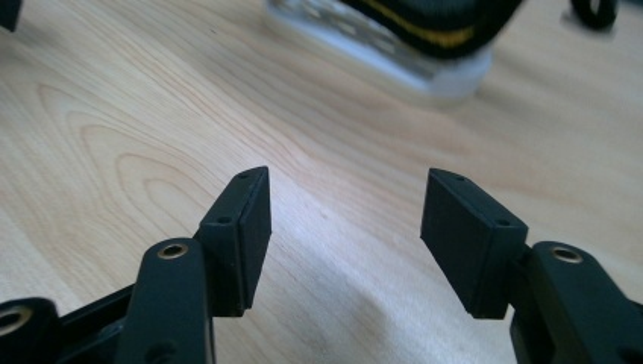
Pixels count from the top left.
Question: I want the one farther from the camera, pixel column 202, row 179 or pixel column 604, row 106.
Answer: pixel column 604, row 106

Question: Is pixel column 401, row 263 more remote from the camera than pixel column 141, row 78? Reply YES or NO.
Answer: NO

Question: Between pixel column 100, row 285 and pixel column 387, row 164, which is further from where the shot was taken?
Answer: pixel column 387, row 164

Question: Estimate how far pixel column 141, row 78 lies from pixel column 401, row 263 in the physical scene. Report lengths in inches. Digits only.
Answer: 6.9

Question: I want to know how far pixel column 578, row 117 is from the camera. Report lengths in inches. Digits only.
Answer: 8.4

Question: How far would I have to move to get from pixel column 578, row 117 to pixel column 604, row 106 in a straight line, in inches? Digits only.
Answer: 1.2

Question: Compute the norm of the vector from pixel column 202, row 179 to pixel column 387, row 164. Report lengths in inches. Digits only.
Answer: 3.6

